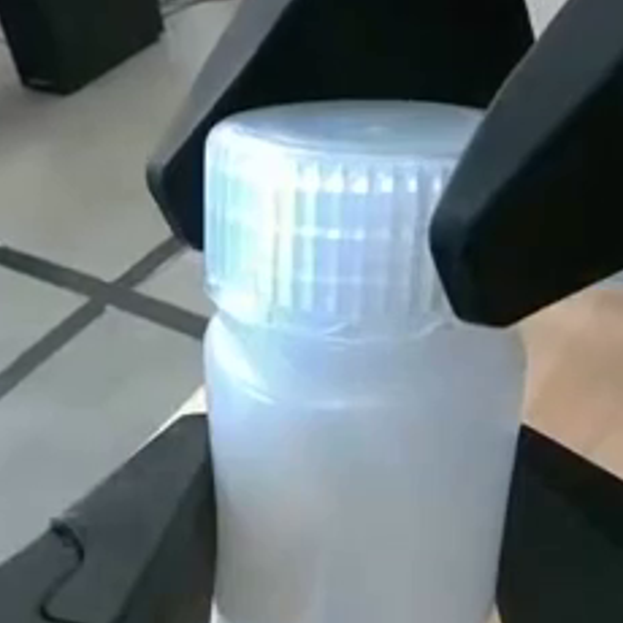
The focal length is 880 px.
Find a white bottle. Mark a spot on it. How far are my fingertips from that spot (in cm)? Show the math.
Where the fingertips would meet: pixel (366, 461), depth ≈ 11.0 cm
White bottle: pixel (361, 385), depth ≈ 8.3 cm
Ahead = object depth - fingertip depth = 8.3 - 11.0 = -2.7 cm
Right of the fingertips ≈ -0.3 cm
Down from the fingertips ≈ -1.2 cm
Straight-line distance = √(ahead² + right² + down²) = √((-2.7)² + (-0.3)² + (-1.2)²) = 3.0 cm
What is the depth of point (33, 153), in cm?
296.6
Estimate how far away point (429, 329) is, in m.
0.082
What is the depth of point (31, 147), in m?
3.009
